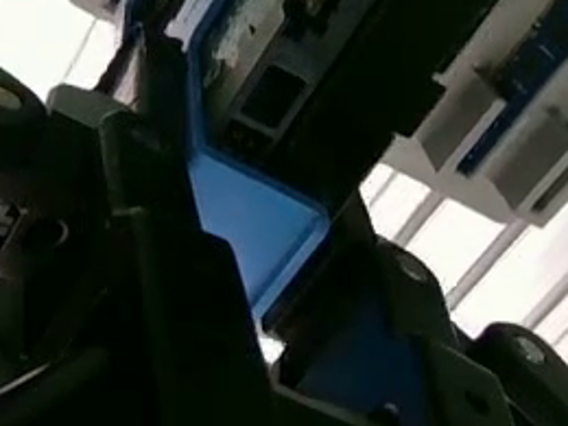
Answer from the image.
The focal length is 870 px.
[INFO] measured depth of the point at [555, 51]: 0.307 m
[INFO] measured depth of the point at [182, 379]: 0.075 m
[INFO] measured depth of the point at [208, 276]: 0.090 m
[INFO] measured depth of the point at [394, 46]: 0.117 m
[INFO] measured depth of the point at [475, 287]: 0.397 m
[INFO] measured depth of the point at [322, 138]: 0.123 m
